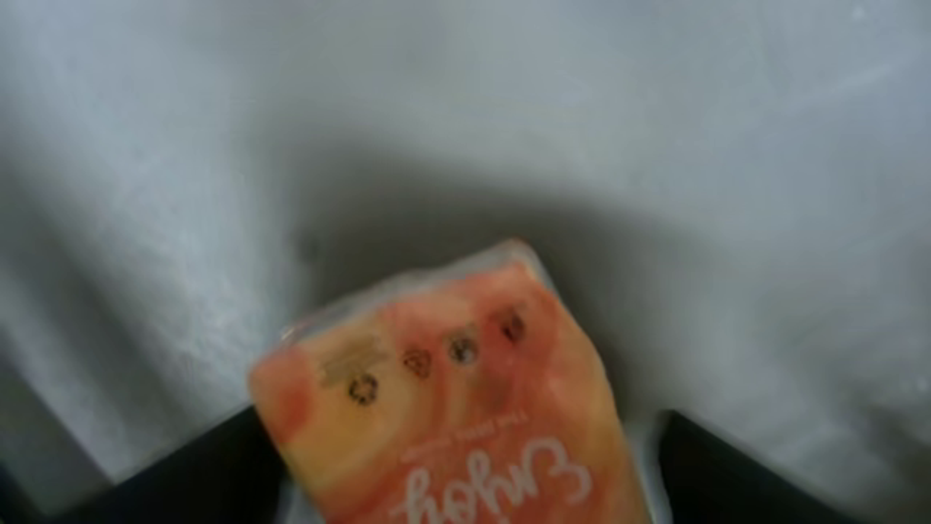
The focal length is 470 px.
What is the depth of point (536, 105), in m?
0.090
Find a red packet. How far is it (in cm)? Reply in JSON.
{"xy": [434, 401], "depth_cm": 7.2}
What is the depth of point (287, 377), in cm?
7.1
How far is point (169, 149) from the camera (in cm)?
8.3
